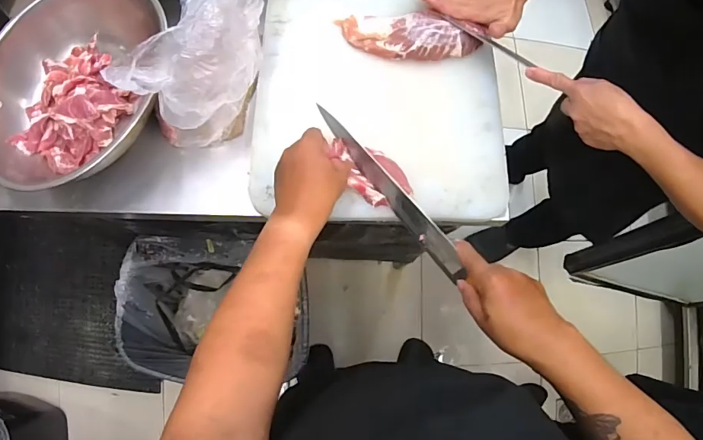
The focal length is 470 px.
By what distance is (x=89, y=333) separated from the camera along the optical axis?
4.217 ft

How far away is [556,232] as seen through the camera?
1169 millimetres

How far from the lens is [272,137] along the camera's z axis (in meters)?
0.610

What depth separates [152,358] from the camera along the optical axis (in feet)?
3.025

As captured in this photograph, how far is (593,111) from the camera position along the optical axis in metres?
0.515

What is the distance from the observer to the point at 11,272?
1308 millimetres

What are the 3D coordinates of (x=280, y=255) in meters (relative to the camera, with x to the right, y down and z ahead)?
(-0.068, 0.034, 0.445)

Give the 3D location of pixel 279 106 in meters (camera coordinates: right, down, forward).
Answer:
(-0.099, -0.155, 0.623)

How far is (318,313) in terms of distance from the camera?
1.434 m

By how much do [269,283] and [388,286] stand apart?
40.44 inches

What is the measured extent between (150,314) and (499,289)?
31.40 inches

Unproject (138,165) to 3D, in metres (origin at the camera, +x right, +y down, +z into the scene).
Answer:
(-0.308, -0.077, 0.622)

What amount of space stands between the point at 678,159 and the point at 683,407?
0.534 meters

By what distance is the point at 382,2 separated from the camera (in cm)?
68.3

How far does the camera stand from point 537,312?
0.432 metres
